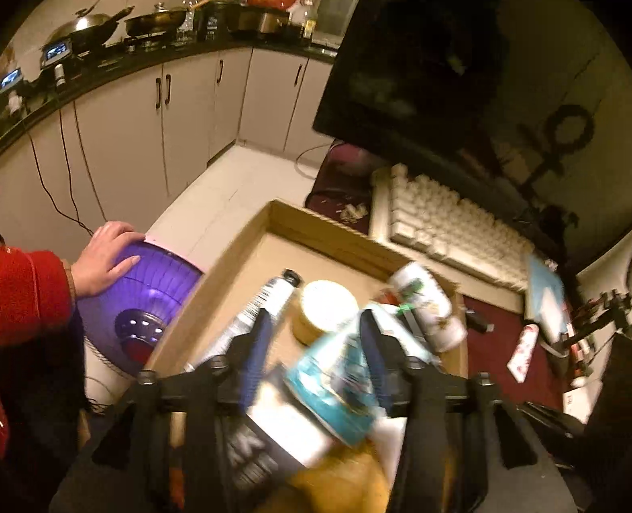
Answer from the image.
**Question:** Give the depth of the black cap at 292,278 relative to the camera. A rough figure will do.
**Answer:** 18cm

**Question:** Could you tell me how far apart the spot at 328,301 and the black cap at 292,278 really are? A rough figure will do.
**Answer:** 3cm

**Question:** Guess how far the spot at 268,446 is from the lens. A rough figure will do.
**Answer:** 10cm

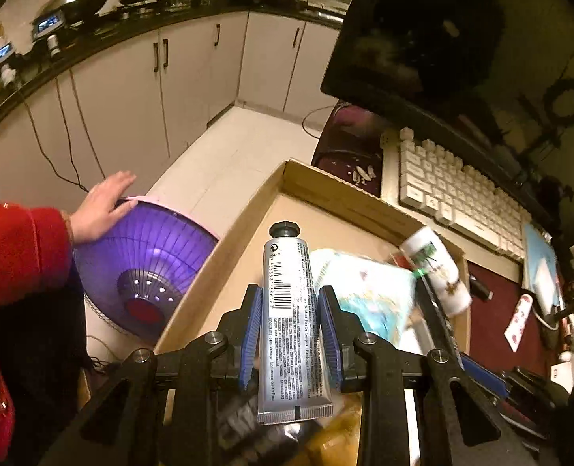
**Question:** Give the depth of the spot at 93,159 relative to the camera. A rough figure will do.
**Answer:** 59cm

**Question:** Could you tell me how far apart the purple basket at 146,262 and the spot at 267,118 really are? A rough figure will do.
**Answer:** 141cm

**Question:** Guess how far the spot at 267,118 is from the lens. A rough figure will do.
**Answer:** 152cm

